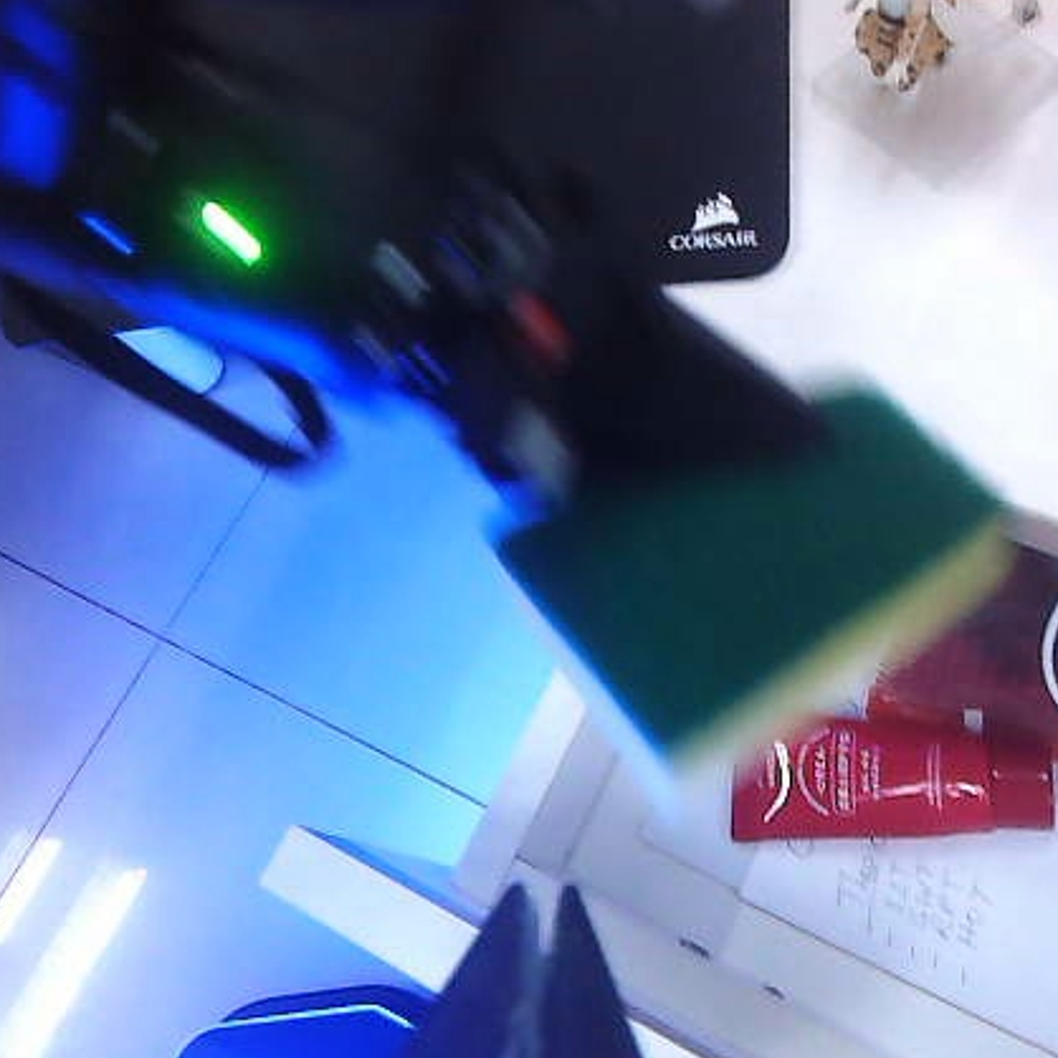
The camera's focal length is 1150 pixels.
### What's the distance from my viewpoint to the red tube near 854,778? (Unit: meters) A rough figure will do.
0.45 m

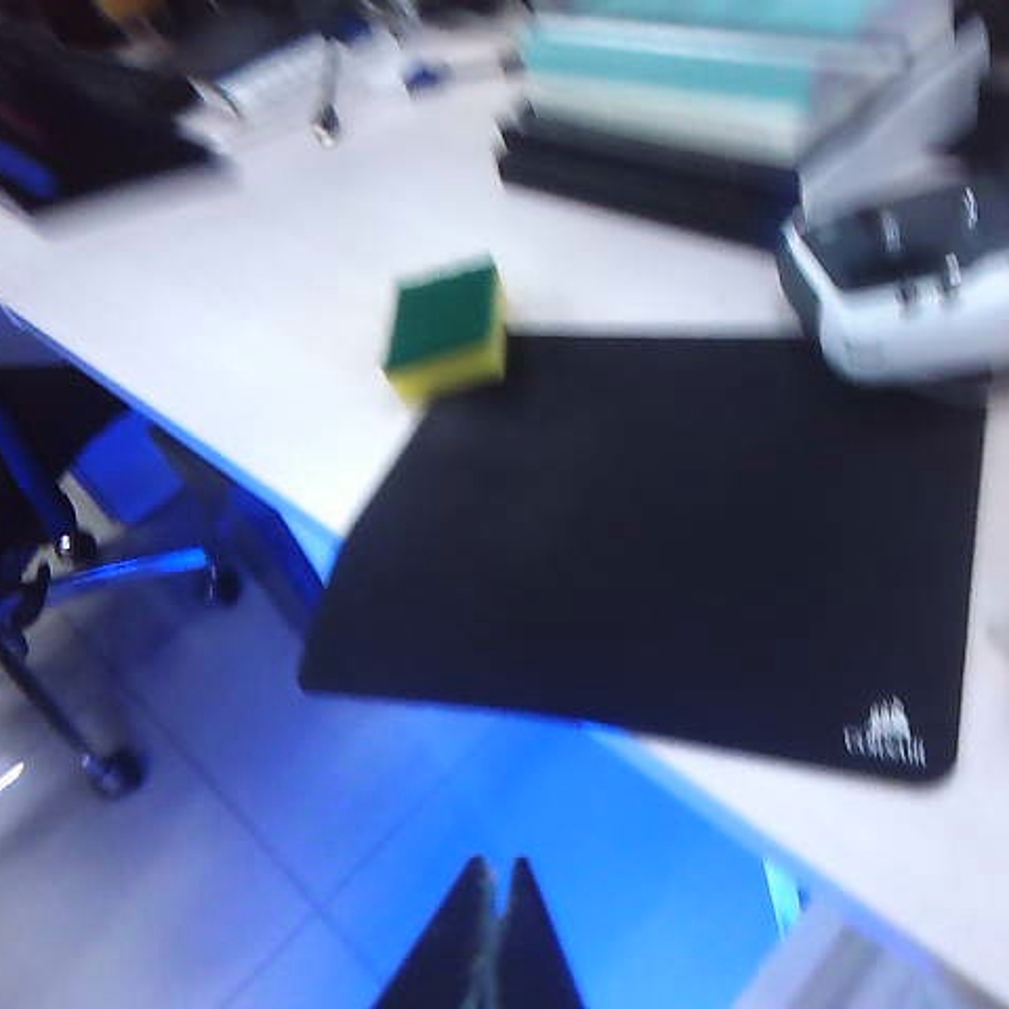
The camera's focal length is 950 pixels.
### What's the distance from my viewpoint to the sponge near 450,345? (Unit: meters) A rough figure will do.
0.58 m

